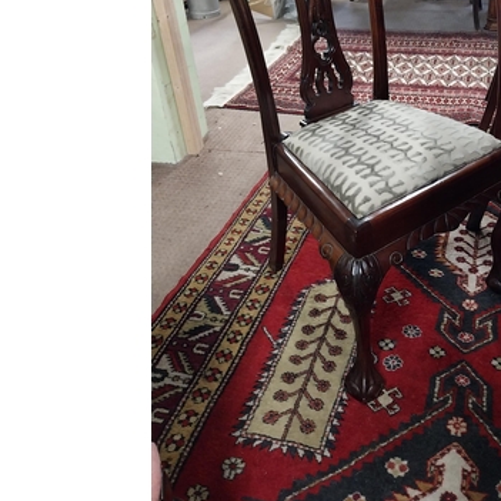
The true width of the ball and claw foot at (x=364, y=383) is 0.07 metres.
